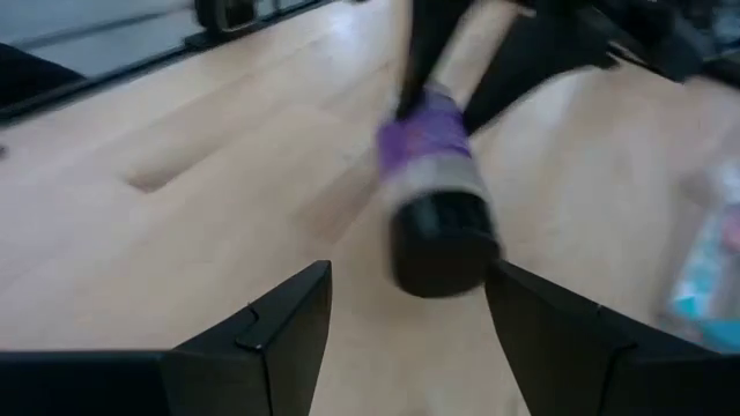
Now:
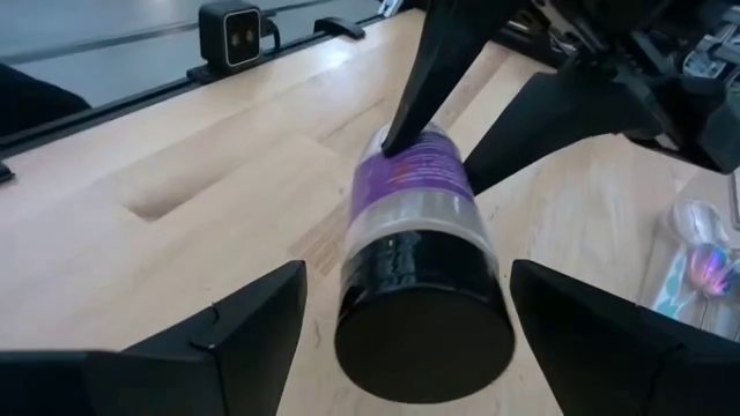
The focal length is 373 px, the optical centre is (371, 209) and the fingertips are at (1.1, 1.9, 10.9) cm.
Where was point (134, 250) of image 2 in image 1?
[132, 223]
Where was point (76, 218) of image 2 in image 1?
[73, 193]
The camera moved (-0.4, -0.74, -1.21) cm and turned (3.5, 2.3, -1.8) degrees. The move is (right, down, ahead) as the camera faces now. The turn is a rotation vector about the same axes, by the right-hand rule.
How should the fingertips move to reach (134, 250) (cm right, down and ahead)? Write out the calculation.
Match in image 1: (132, 223)
Lens distortion: small
With the camera's turn undone = (132, 223) rotated by (-3.5, -2.3, 1.8) degrees = (109, 239)
Shift in x = 109 - 134 = -25 px
Pixels from centre = 109 - 371 = -262 px
Depth = (focal length * move right - pixels from centre * move ahead) / shift = (373 * (-0.4) - (-262) * (-1.21)) / (-25) = (-149.2 - 317.02) / (-25) = -466.22 / (-25) = 18.6 cm
Right of the camera ≈ -12.0 cm
Down from the camera ≈ 2.0 cm
From the fingertips = (right, down, depth) - fingertips = (-12.0, 2.0, 18.6) - (1.1, 1.9, 10.9) = (-13.1, 0.1, 7.7) cm
Between the fingers? no
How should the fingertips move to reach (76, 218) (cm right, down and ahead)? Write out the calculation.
Match in image 1: (73, 193)
Lens distortion: small
With the camera's turn undone = (73, 193) rotated by (-3.5, -2.3, 1.8) degrees = (48, 206)
Shift in x = 48 - 76 = -28 px
Pixels from centre = 48 - 371 = -323 px
Depth = (focal length * move right - pixels from centre * move ahead) / shift = (373 * (-0.4) - (-323) * (-1.21)) / (-28) = (-149.2 - 390.83) / (-28) = -540.03 / (-28) = 19.3 cm
Right of the camera ≈ -15.5 cm
Down from the camera ≈ 0.5 cm
From the fingertips = (right, down, depth) - fingertips = (-15.5, 0.5, 19.3) - (1.1, 1.9, 10.9) = (-16.6, -1.4, 8.4) cm
Between the fingers? no
